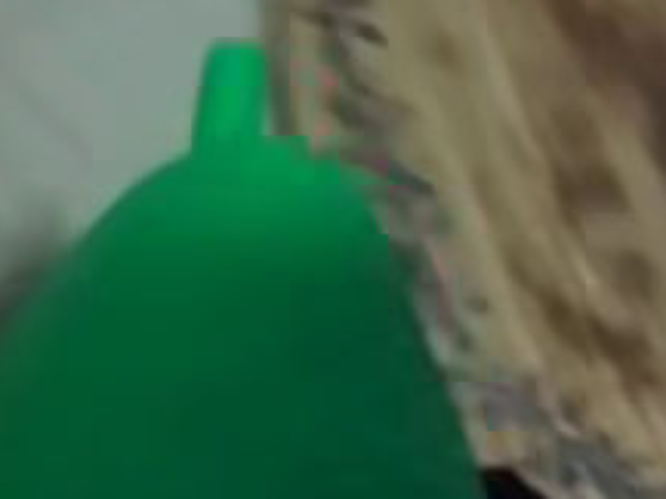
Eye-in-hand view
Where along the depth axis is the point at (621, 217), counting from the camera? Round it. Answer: 33 cm
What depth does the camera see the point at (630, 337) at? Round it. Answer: 33 cm
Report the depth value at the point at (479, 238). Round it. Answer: 32 cm
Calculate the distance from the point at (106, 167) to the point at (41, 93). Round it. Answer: 3 cm
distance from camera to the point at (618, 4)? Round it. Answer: 33 cm
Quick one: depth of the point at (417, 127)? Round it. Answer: 32 cm
